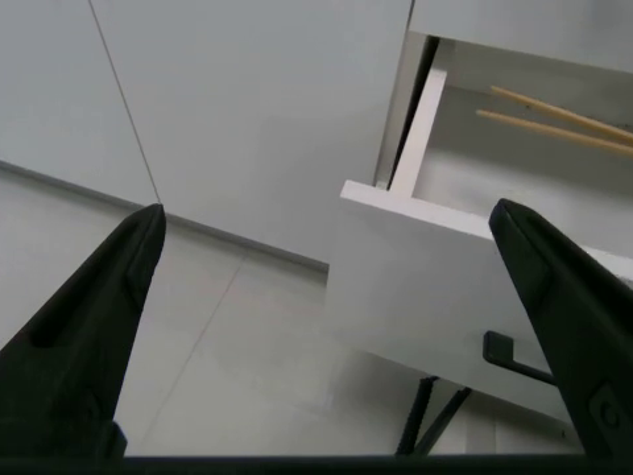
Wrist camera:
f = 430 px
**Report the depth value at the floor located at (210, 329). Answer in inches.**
The depth is 31.4 inches.

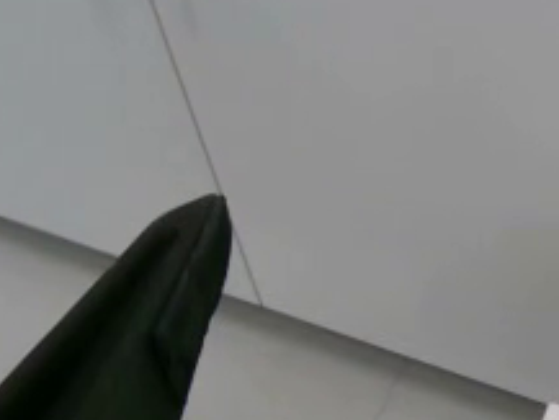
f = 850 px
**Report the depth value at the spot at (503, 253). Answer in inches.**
The depth is 26.9 inches.

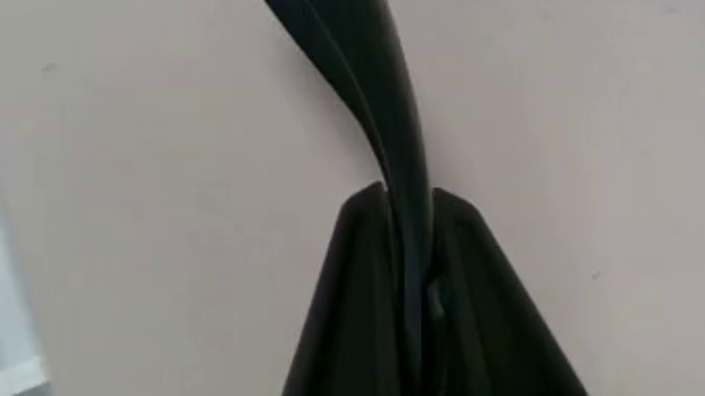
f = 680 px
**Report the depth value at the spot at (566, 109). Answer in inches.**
The depth is 7.1 inches.

